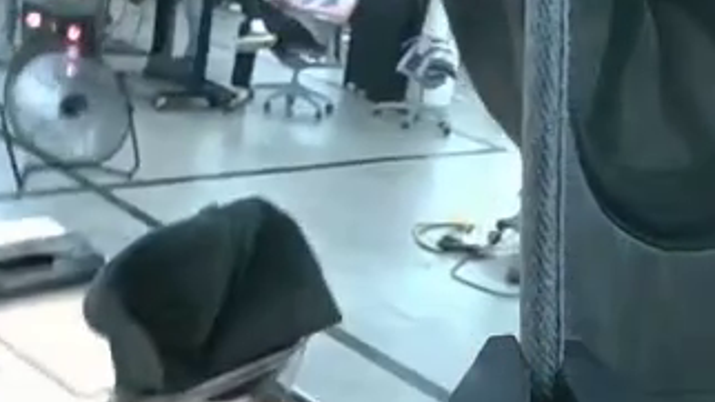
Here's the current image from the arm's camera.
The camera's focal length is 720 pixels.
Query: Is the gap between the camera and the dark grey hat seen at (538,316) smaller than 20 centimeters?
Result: yes
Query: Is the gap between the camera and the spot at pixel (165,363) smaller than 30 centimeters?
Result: no
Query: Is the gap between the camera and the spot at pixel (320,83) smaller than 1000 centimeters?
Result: yes
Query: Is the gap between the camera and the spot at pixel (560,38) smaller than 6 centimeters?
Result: no
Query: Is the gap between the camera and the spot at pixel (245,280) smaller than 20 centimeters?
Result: no
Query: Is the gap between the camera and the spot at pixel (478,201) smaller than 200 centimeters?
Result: no
